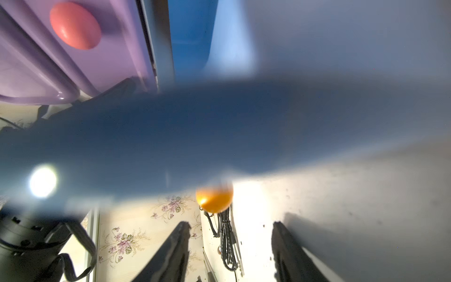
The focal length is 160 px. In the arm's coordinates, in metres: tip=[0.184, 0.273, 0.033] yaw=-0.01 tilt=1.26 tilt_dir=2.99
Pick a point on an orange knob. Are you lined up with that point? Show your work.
Orange knob: at (75, 25)
Where the gripper would land if lowered straight down: (274, 217)
Gap right in the picture ≈ -0.063 m
Gap up in the picture ≈ 0.108 m
Picture right, in the arm's axes = (cos(yaw), sin(yaw)) = (cos(-0.01), sin(-0.01)) = (1.000, -0.010)
Picture up, in the arm's axes = (-sin(yaw), cos(yaw)) = (0.010, 1.000)
Move = gap right * picture right + gap up * picture up = -0.063 * (1.000, -0.010) + 0.108 * (0.010, 1.000) = (-0.062, 0.109) m
Goal = tip + move = (0.184, 0.273) + (-0.062, 0.109) = (0.122, 0.382) m
Length of the move = sqrt((-0.062)^2 + 0.109^2) = 0.125 m
Lined up (within 0.02 m)? 0.125 >= 0.02, so no
